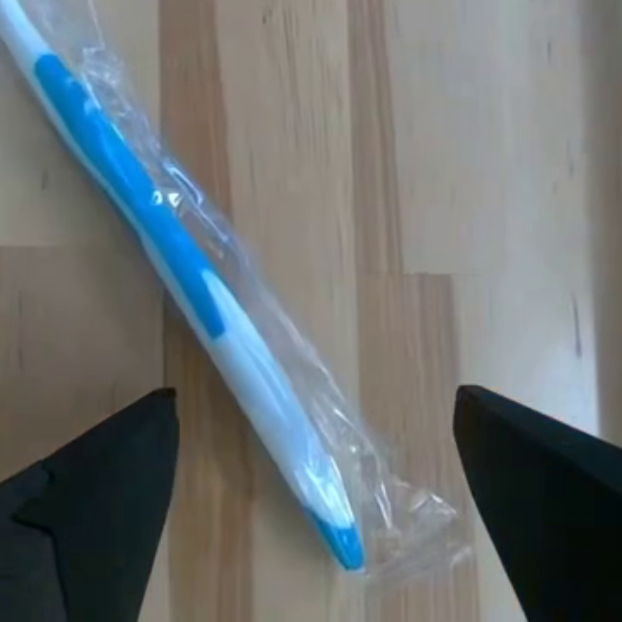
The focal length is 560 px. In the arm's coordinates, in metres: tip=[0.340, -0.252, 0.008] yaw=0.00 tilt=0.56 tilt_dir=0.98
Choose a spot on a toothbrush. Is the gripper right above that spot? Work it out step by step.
Toothbrush: pixel (253, 372)
Going straight down, the gripper lands at: (310, 402)
Gap right in the image ≈ -0.016 m
Gap up in the image ≈ 0.007 m
Image right, in the arm's axes = (cos(yaw), sin(yaw)) = (cos(0.00), sin(0.00)) = (1.000, 0.000)
Image up, in the arm's axes = (-sin(yaw), cos(yaw)) = (0.000, 1.000)
Move = gap right × image right + gap up × image up = -0.016 × (1.000, 0.000) + 0.007 × (0.000, 1.000) = (-0.016, 0.007) m
Goal = tip + move = (0.340, -0.252) + (-0.016, 0.007) = (0.324, -0.245) m
Distance to move = √((-0.016)² + 0.007²) = 0.017 m
Lined up (within 0.02 m)? 0.017 < 0.02, so yes
